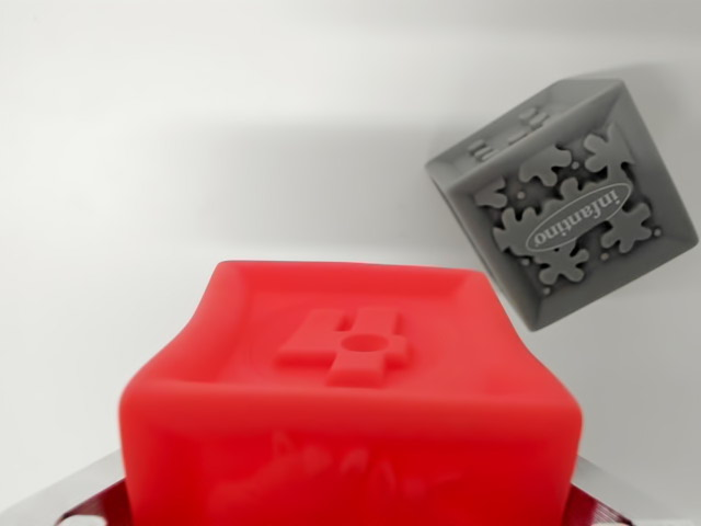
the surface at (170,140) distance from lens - 20.2 centimetres.
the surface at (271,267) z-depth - 9.9 centimetres.
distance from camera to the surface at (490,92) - 19.7 centimetres.
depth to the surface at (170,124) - 20.0 centimetres.
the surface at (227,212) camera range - 21.0 centimetres.
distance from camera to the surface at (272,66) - 19.5 centimetres.
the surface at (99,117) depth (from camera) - 20.0 centimetres.
